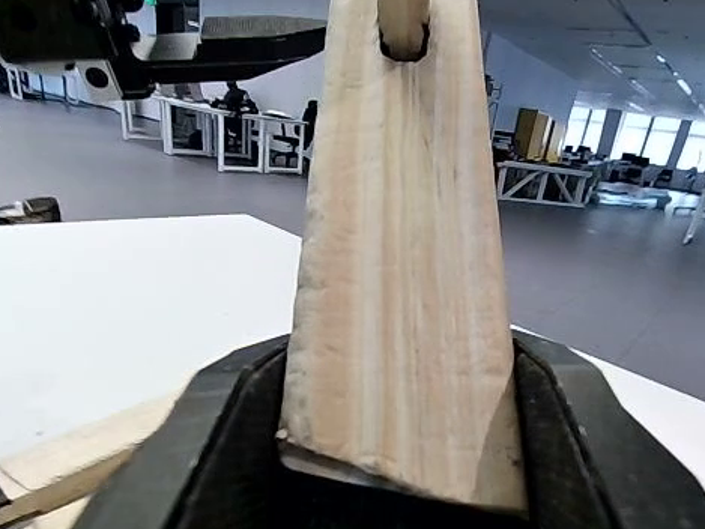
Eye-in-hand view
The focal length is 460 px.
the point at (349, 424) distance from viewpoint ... 7.1cm
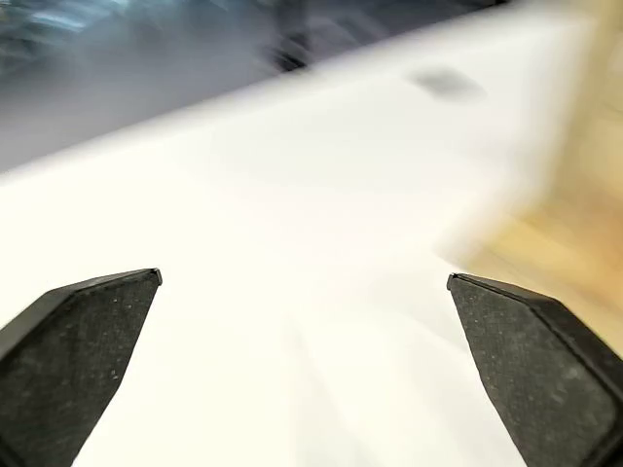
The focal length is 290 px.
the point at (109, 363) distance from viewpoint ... 7.4cm
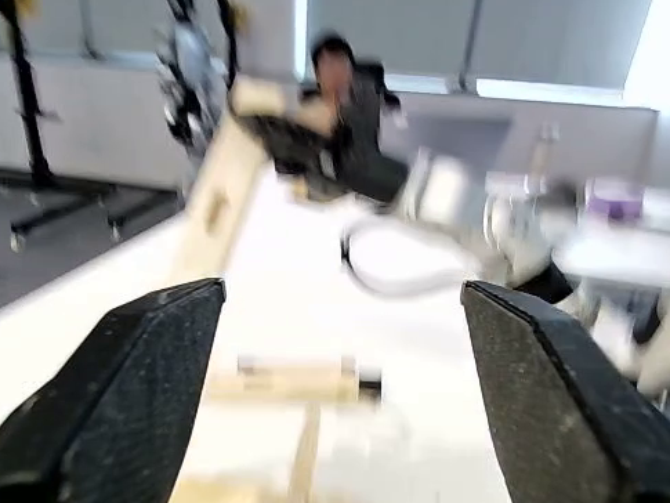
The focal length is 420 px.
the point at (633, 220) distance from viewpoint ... 96.6cm
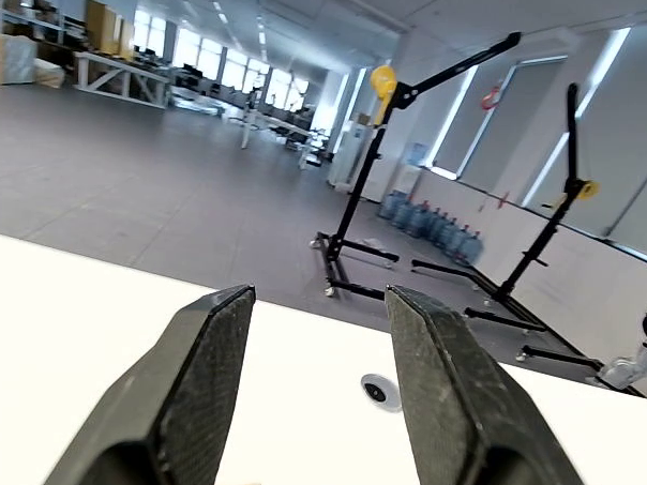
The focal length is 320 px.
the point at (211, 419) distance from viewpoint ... 6.6cm
